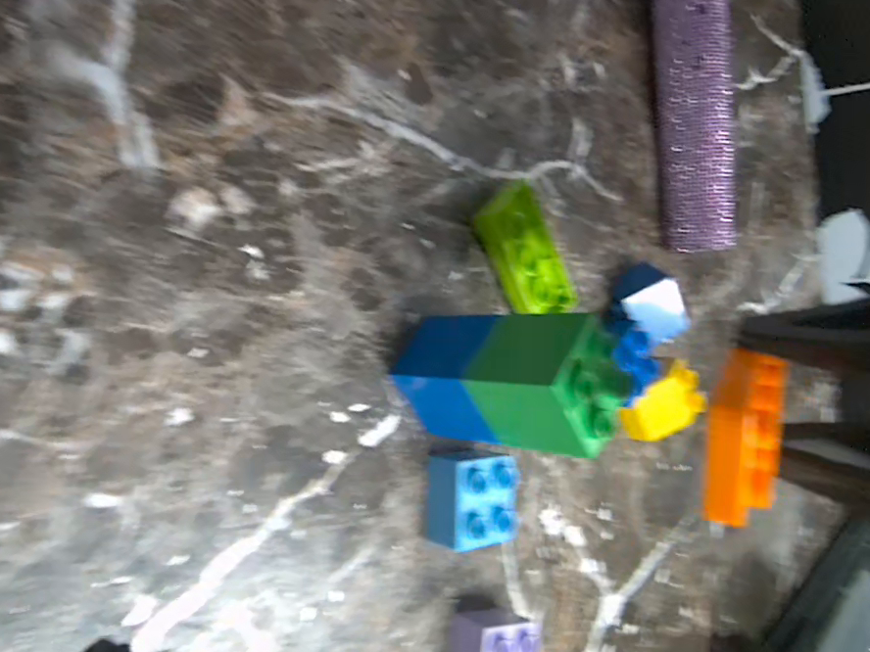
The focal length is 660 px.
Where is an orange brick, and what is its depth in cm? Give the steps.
Position in the image: (750, 400)
Edge pixels: (736, 526), (751, 352)
Apparent span = √((751 - 736)² + (526 - 352)²) = 175 px
True span ≈ 4.8 cm
Depth = focal length × true span / apparent span = 660 × 4.8 / 175 = 18.1 cm
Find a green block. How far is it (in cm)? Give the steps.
Position in the image: (548, 389)
Edge pixels: (465, 369), (628, 391)
Apparent span = √((628 - 465)² + (391 - 369)²) = 164 px
True span ≈ 5.3 cm
Depth = focal length × true span / apparent span = 660 × 5.3 / 164 = 21.3 cm
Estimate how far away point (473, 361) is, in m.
0.23
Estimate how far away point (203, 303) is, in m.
0.21
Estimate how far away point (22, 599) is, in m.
0.17
